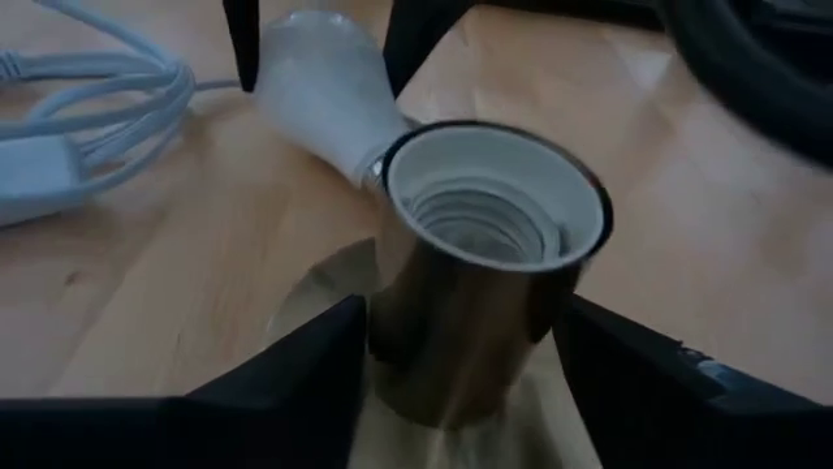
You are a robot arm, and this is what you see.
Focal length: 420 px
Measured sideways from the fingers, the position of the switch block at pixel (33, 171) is 0.15 m left.
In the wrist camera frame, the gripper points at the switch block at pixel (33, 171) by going up.
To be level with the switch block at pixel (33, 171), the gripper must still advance 0.05 m.
